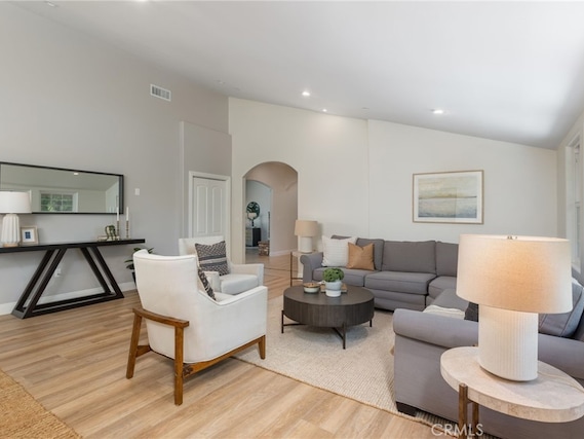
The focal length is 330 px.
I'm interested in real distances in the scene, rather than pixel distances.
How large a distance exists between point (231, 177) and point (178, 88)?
1.98 m

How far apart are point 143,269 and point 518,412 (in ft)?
7.00

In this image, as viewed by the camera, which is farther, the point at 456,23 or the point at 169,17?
the point at 169,17

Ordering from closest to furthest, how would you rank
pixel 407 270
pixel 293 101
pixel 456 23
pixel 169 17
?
pixel 456 23 < pixel 169 17 < pixel 407 270 < pixel 293 101

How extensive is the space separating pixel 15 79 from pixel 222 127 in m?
3.43

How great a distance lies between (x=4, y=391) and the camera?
223 centimetres

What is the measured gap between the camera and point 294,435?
1841mm

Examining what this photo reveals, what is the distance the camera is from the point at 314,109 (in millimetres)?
6026

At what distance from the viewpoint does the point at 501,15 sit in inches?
68.0

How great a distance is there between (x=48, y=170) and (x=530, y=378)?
5163 mm

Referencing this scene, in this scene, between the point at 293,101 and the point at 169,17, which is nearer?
the point at 169,17

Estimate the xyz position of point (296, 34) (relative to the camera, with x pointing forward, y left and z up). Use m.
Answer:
(2.90, -0.03, 1.61)

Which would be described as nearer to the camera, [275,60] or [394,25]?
[394,25]

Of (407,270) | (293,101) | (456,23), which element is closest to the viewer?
(456,23)

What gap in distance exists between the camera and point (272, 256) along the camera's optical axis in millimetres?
9743

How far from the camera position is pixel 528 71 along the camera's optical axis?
7.27 feet

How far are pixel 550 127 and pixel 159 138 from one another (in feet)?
17.7

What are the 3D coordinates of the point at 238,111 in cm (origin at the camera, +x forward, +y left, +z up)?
(698, 113, 227)

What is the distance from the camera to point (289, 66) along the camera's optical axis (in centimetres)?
383

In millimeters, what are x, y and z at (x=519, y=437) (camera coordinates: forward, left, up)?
(1697, -1149, -1099)

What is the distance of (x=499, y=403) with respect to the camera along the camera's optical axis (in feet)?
4.08

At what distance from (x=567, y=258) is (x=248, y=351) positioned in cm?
242

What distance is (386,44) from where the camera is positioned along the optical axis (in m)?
2.47
